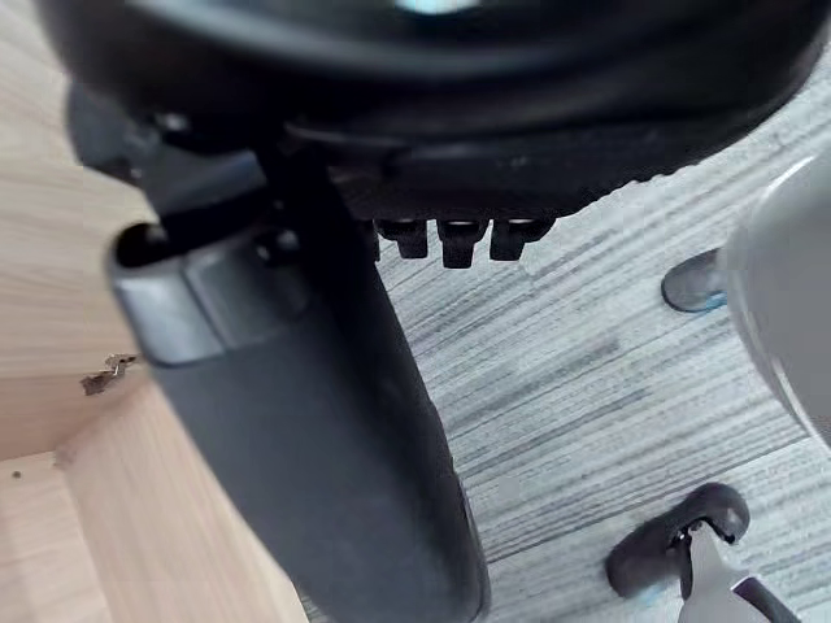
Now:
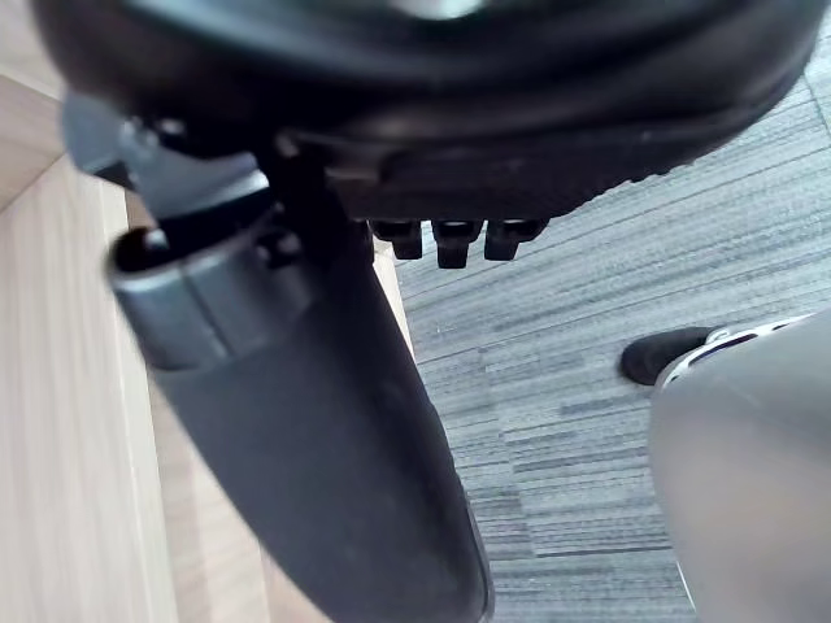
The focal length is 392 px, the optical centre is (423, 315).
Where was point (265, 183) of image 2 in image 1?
moved
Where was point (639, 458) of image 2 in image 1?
hidden
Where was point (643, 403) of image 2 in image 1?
hidden
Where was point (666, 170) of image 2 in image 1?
on the gripper
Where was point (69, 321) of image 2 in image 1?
out of view
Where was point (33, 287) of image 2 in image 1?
out of view
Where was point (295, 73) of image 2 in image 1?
on the gripper
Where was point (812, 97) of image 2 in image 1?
hidden
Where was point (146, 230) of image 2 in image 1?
on the gripper
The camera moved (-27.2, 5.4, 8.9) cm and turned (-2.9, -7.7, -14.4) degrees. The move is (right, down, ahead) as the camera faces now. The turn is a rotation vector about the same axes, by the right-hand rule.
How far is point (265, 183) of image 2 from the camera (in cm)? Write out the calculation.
Match in image 1: it moved, so can't triangulate
Depth ≈ 5.0 cm
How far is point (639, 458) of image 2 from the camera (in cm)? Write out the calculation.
Match in image 1: hidden, so can't triangulate
Depth ≈ 53.8 cm
